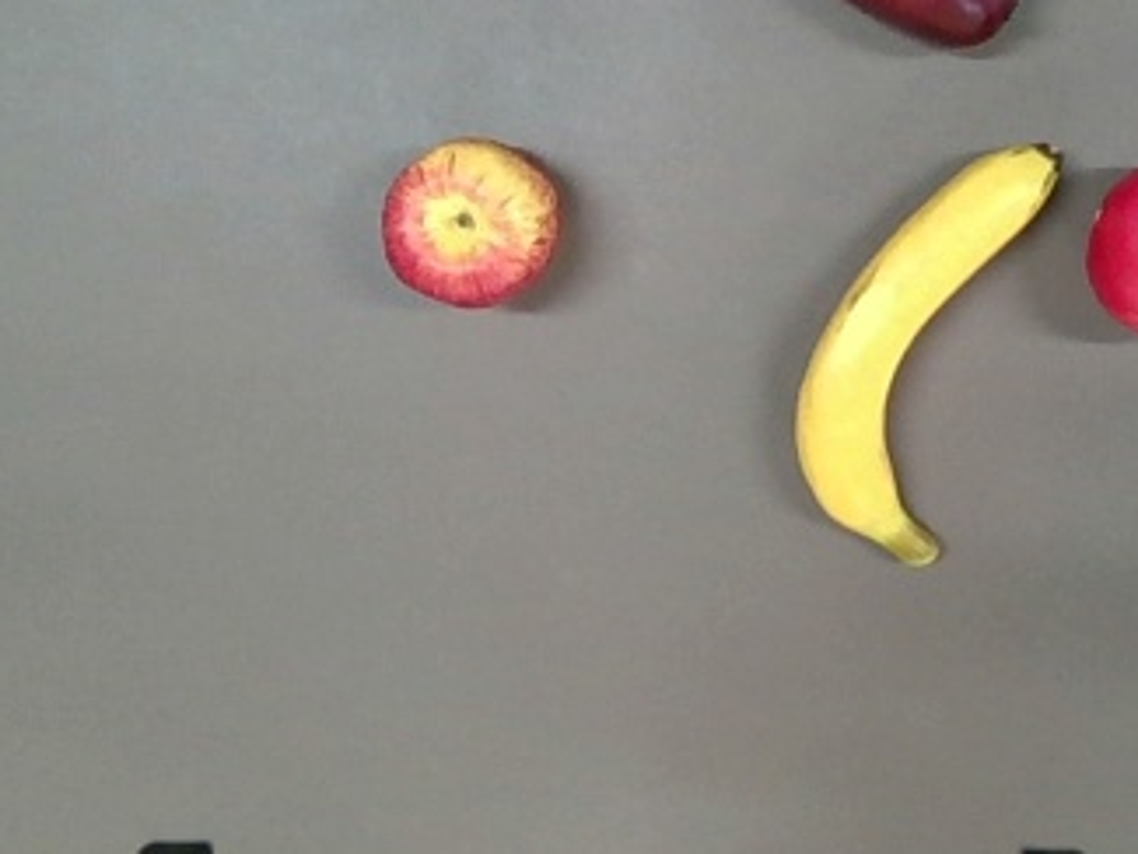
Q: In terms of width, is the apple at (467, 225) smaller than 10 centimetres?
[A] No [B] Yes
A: B
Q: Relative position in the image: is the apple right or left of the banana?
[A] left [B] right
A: A
